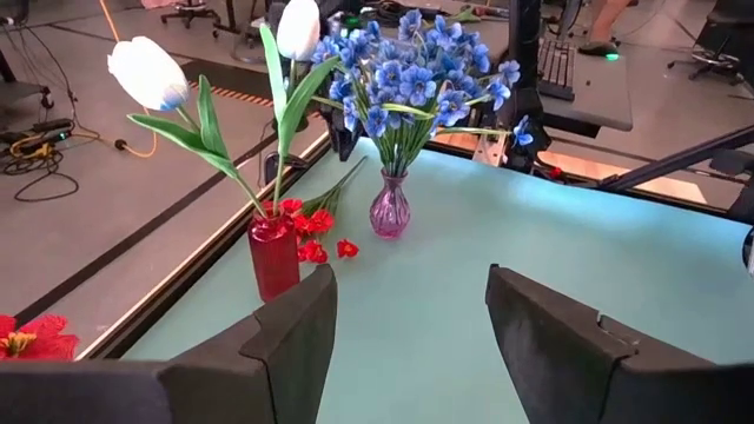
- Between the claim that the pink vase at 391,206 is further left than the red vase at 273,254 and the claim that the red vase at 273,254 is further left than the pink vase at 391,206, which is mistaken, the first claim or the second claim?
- The first claim.
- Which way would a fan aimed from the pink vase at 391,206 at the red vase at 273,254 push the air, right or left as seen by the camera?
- Left.
